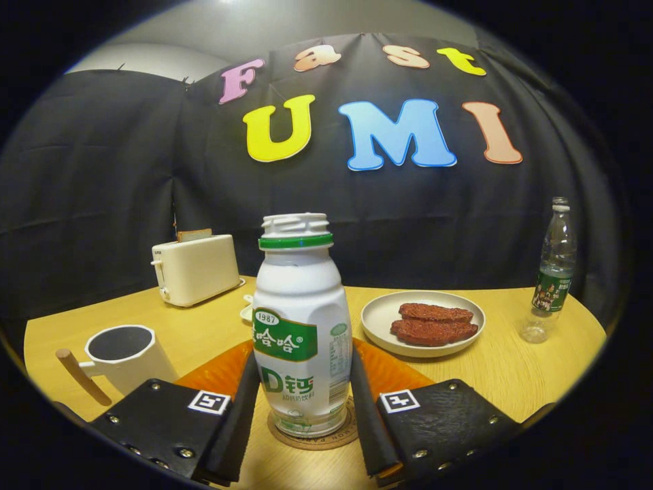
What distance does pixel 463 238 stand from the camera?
63.0 centimetres

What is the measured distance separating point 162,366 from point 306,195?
751mm

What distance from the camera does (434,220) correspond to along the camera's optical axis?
25.74 inches

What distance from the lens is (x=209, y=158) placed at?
1033 millimetres

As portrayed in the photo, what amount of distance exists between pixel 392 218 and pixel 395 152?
25.5 centimetres

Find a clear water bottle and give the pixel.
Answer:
(553, 273)

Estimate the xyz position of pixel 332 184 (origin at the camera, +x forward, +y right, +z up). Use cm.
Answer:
(75.6, 2.5, 24.4)

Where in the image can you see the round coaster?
(314, 443)

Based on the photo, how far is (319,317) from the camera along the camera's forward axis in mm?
97

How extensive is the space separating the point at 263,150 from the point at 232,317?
0.783 m

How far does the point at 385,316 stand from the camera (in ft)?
1.248

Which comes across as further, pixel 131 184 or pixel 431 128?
pixel 131 184

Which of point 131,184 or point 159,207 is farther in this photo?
point 159,207

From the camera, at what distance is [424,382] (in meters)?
0.081

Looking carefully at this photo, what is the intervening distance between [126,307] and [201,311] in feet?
0.965

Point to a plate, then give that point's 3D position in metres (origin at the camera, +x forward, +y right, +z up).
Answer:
(422, 320), at (0.326, 0.162, -0.141)

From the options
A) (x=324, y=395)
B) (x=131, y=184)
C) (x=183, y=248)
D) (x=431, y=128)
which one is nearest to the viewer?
(x=324, y=395)

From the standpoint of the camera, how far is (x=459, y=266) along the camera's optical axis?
0.648m

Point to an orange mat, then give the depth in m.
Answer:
[217,370], 0.089 m

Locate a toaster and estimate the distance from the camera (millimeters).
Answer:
[196,269], 535 millimeters

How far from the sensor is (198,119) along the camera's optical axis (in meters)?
1.048

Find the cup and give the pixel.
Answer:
(128, 354)

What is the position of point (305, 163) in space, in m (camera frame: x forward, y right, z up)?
(0.784, -0.075, 0.351)
